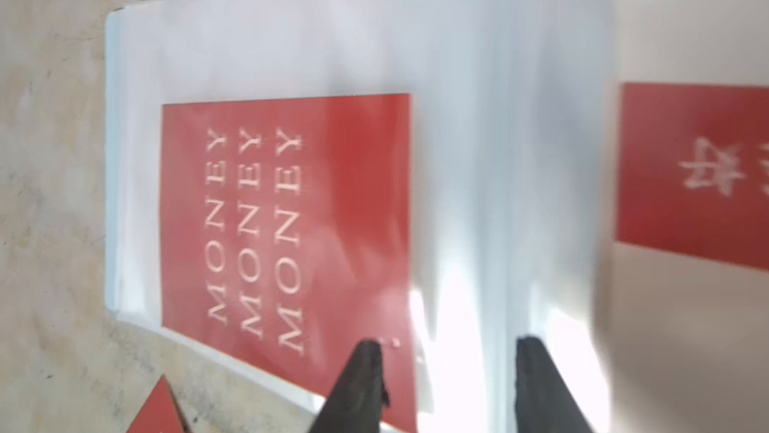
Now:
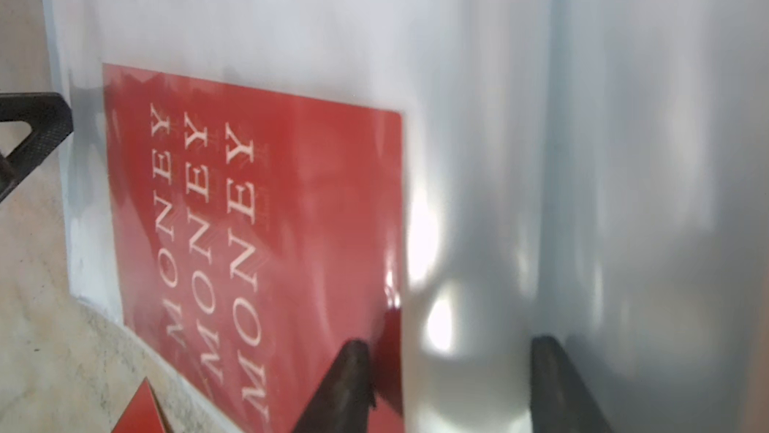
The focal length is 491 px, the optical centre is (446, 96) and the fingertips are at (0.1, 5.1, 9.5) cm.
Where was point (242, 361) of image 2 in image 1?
[281, 311]
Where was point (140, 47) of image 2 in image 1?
[203, 86]
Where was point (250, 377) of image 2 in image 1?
[288, 323]
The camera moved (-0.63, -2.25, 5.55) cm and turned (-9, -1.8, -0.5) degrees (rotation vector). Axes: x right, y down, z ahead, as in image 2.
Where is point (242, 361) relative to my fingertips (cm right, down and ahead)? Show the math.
Same point in image 1: (281, 311)
Lens distortion: small
Without the rotation = (281, 311) rotated by (9, 1.8, 0.5) degrees = (305, 221)
Parallax in y = 221 - 361 = -140 px
Pixels from centre = 221 - 96 = 125 px
Depth = (focal length · move down - pixels from centre · move ahead) / parallax = (491 · (-2.25) - 125 · 5.55) / (-140) = (-1104.75 - 693.75) / (-140) = -1798.5 / (-140) = 12.8 cm
Right of the camera ≈ -5.3 cm
Down from the camera ≈ 6.5 cm
From the fingertips = (right, down, depth) - fingertips = (-5.3, 6.5, 12.8) - (0.1, 5.1, 9.5) = (-5.4, 1.4, 3.3) cm
Between the fingers? no
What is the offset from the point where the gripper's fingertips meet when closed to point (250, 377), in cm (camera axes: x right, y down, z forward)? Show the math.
Same point in image 1: (288, 323)
Lens distortion: small
Without the rotation = (288, 323) rotated by (9, 1.8, 0.5) degrees = (312, 232)
Parallax in y = 232 - 377 = -145 px
Pixels from centre = 232 - 96 = 136 px
Depth = (focal length · move down - pixels from centre · move ahead) / parallax = (491 · (-2.25) - 136 · 5.55) / (-145) = (-1104.75 - 754.8) / (-145) = -1859.55 / (-145) = 12.8 cm
Right of the camera ≈ -5.1 cm
Down from the camera ≈ 6.9 cm
From the fingertips = (right, down, depth) - fingertips = (-5.1, 6.9, 12.8) - (0.1, 5.1, 9.5) = (-5.2, 1.8, 3.3) cm
Between the fingers? no
